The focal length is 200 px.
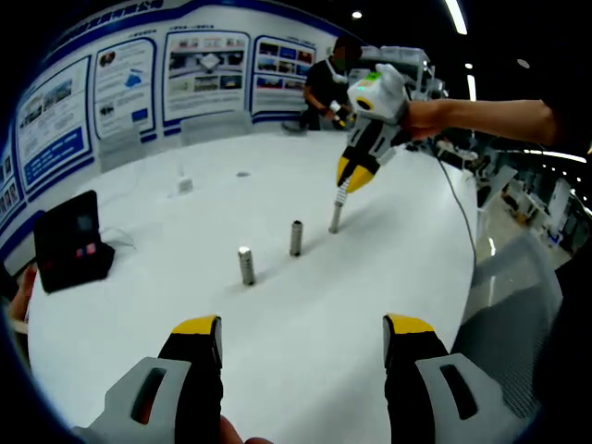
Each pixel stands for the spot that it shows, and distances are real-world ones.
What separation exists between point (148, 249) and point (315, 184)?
0.415 m

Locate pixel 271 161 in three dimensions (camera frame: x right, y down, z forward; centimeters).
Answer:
(-9.4, -22.1, 63.6)

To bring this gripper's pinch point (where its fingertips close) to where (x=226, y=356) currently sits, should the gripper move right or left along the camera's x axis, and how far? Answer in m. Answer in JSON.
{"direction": "left", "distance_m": 0.078}

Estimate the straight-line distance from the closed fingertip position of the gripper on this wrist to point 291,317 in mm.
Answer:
103

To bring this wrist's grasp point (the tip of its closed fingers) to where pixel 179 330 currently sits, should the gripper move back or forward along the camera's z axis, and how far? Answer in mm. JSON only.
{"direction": "back", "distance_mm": 42}

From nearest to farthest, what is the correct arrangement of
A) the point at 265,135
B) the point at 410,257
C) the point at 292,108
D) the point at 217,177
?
the point at 410,257, the point at 217,177, the point at 265,135, the point at 292,108

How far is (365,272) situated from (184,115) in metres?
2.139

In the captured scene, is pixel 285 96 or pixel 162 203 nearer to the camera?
pixel 162 203

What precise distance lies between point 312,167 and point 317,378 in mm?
573

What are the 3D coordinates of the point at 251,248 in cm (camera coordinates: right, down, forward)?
(-7.4, 3.3, 29.4)

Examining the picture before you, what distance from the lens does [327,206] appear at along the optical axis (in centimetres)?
41.7

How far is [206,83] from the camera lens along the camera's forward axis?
4.766 feet

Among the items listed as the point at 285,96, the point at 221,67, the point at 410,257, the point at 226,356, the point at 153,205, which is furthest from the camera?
the point at 285,96

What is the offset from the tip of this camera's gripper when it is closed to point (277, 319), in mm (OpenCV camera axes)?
(-28, 46, 88)

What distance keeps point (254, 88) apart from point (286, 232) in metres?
2.256

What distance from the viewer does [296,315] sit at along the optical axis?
0.210 m

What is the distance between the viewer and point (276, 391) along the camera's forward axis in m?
0.135

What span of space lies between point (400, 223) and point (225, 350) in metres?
0.397

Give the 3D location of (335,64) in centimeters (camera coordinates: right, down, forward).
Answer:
(26.6, -120.1, 106.6)

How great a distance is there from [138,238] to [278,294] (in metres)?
0.286

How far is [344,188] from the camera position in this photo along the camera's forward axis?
0.987 ft

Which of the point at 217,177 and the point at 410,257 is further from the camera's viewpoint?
the point at 217,177

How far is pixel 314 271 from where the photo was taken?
0.268 metres

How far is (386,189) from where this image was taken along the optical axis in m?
0.537

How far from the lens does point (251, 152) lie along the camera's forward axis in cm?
72.2

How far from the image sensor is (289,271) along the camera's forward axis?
10.39 inches

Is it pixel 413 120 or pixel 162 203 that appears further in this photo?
pixel 162 203
